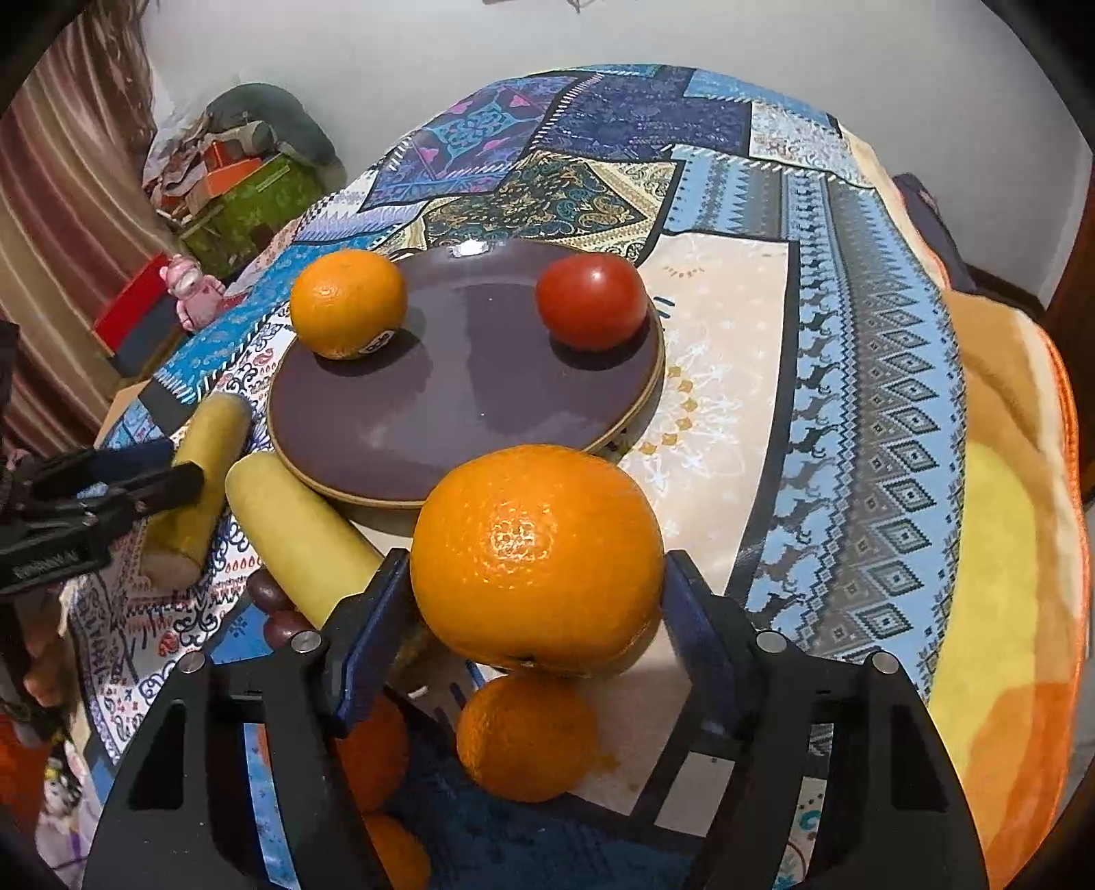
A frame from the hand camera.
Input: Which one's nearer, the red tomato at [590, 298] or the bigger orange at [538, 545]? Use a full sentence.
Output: Measured from the camera, the closer of the red tomato at [590, 298] and the bigger orange at [538, 545] is the bigger orange.
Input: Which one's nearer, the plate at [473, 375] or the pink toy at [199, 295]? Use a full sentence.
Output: Measured from the camera, the closer of the plate at [473, 375] and the pink toy at [199, 295] is the plate.
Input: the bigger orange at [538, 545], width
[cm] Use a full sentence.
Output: The estimated width of the bigger orange at [538, 545] is 5.9 cm.
